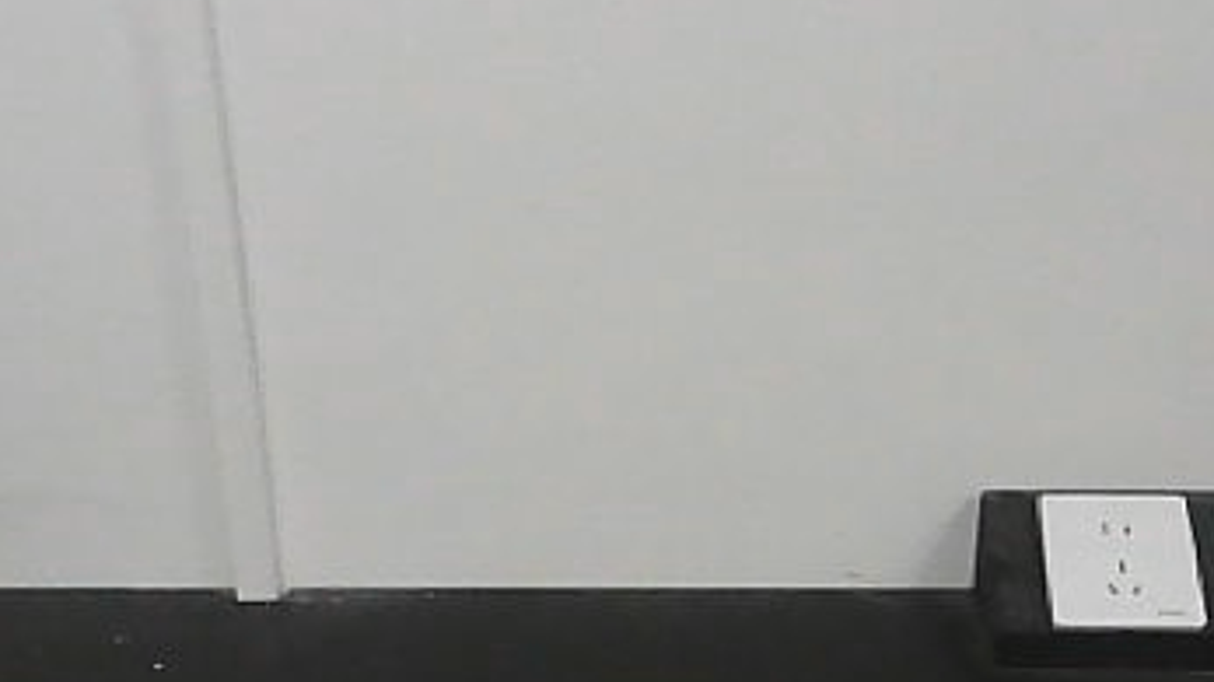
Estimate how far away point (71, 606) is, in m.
1.05
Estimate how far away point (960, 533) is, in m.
1.03
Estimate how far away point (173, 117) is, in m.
0.93
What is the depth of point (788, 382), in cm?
100.1
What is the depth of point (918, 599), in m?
1.03
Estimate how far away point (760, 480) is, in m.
1.02
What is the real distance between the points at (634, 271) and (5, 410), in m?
0.38
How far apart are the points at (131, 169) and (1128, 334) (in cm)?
56.4
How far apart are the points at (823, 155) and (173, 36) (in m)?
0.35
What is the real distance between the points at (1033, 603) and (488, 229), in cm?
36.9
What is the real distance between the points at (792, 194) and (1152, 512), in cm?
27.6
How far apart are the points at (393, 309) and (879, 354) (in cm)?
27.9
